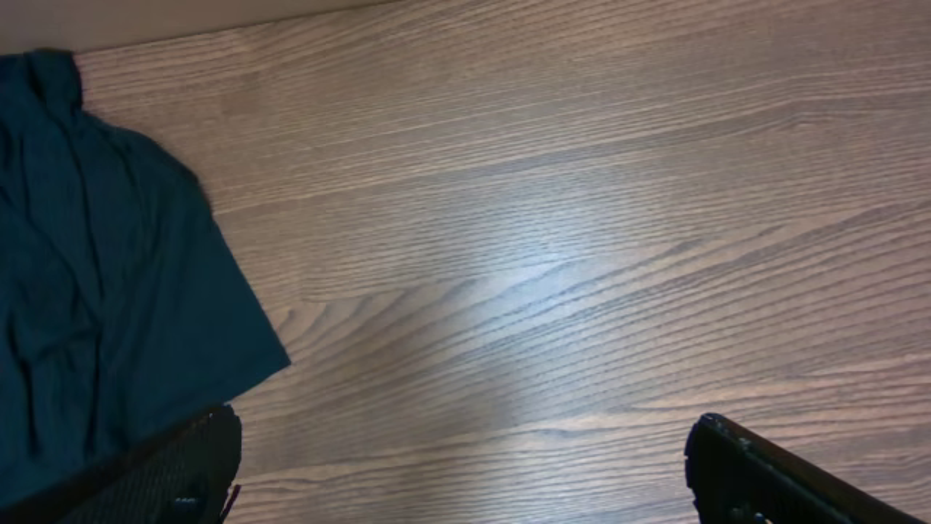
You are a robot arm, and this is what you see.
Query: Is the black garment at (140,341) further left than the gripper is?
a) No
b) Yes
Result: b)
Query: How far is it, along the gripper's heading, from the fingertips to the black garment?
a) 445 millimeters
b) 233 millimeters
Result: b)
